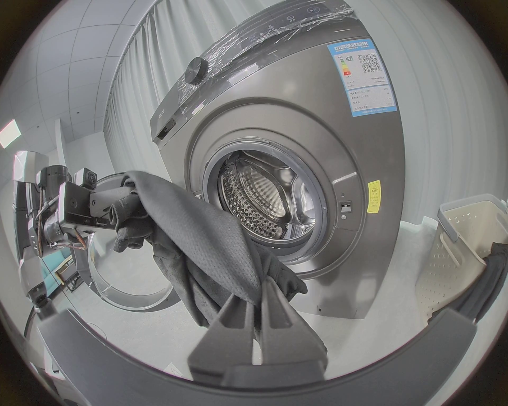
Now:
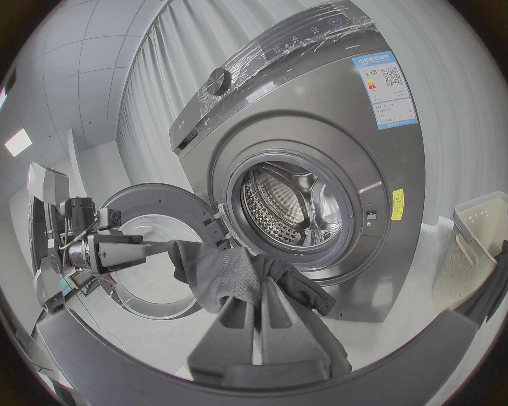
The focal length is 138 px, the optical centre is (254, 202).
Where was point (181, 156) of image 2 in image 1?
[160, 146]
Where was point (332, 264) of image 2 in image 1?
[308, 258]
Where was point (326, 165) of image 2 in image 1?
[298, 154]
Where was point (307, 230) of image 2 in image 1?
[288, 224]
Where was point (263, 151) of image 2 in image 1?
[236, 140]
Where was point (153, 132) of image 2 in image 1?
[140, 122]
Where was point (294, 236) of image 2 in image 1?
[274, 230]
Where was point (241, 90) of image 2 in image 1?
[216, 78]
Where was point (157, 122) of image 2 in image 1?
[144, 113]
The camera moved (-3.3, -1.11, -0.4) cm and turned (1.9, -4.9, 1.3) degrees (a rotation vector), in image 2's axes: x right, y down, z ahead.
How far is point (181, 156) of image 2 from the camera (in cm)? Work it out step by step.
Match in image 1: (160, 146)
Lens distortion: too large to triangulate
Depth by eye ≈ 41.6 cm
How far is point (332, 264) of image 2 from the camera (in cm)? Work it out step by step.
Match in image 1: (308, 258)
Lens distortion: too large to triangulate
Depth by eye ≈ 28.4 cm
